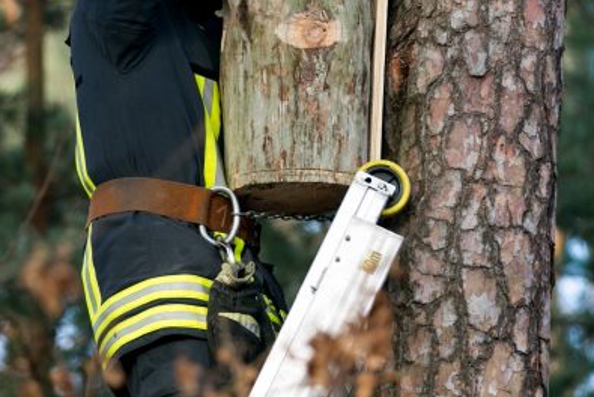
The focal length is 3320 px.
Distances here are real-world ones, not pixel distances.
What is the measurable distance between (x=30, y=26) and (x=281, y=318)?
34.0ft

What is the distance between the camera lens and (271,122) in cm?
819

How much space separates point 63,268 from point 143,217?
8.32 feet

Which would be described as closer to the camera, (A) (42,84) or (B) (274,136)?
(B) (274,136)

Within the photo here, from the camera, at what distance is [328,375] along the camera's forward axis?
5.96 metres

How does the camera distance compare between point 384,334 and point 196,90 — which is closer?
point 384,334

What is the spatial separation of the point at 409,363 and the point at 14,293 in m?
10.3

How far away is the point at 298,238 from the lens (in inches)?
783

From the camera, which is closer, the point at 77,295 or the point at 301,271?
the point at 77,295

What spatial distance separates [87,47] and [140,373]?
3.54 feet

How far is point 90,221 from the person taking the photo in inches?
347

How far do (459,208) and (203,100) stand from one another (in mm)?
1232

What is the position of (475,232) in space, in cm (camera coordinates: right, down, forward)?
(42, 8, 776)

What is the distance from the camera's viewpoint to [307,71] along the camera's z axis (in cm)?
815

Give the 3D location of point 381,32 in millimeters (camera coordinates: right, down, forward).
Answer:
(208, -410, 8200)

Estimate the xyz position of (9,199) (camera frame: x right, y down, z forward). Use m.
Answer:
(-1.66, 0.00, 19.17)

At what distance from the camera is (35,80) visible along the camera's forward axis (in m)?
19.4

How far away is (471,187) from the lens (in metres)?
7.81

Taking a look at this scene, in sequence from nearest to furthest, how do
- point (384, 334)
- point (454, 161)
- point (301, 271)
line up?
1. point (384, 334)
2. point (454, 161)
3. point (301, 271)

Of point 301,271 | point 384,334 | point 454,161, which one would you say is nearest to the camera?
point 384,334

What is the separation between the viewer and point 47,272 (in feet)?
19.6

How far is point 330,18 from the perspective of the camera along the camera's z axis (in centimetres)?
820

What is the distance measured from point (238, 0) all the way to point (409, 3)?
18.7 inches
